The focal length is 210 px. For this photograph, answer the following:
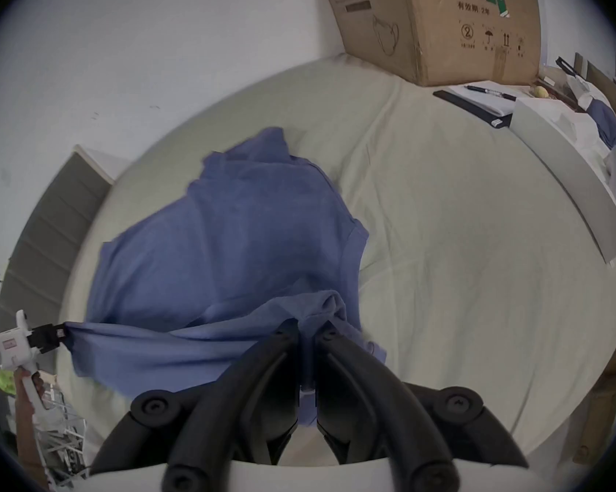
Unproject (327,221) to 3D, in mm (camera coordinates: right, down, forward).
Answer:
(20, -25, 211)

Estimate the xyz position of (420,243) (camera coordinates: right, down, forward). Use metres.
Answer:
(0.108, -0.002, 0.181)

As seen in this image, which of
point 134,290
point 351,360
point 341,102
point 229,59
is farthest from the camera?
point 229,59

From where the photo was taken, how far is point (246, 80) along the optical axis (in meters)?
0.71

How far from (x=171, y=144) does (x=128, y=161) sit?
58.5 cm

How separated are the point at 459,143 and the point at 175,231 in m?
0.43

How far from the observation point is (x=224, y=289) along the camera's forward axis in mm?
210

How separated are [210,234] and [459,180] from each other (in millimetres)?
313

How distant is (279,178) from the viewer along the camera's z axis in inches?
9.83

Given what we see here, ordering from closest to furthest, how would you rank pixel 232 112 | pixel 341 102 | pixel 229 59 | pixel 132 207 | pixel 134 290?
1. pixel 134 290
2. pixel 341 102
3. pixel 132 207
4. pixel 232 112
5. pixel 229 59

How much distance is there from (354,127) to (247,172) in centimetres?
18.7

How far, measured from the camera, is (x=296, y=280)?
0.630ft

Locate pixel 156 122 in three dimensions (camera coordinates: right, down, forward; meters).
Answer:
(-0.774, -0.620, 0.750)

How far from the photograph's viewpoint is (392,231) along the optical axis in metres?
0.20

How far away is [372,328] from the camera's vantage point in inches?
6.30

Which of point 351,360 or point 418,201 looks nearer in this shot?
point 351,360

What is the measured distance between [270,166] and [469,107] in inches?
15.05

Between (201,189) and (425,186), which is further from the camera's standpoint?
(201,189)

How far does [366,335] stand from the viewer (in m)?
0.16

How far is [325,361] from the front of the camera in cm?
7.6

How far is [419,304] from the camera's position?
15.6 centimetres

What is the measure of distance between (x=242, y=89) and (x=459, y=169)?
3.020 feet
